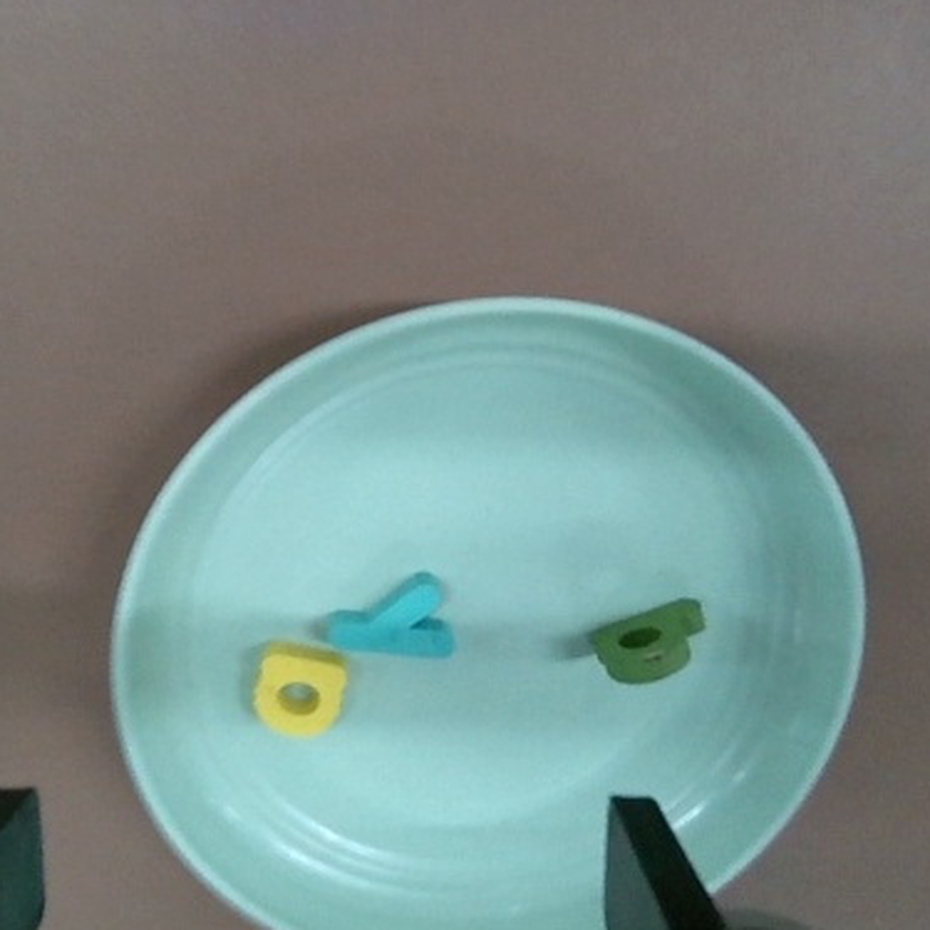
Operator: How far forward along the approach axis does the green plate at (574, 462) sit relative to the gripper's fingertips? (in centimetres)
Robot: 9.8
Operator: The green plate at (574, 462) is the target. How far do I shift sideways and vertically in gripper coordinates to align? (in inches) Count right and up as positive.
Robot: [2.3, 2.0]
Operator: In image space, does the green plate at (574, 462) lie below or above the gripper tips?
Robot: above
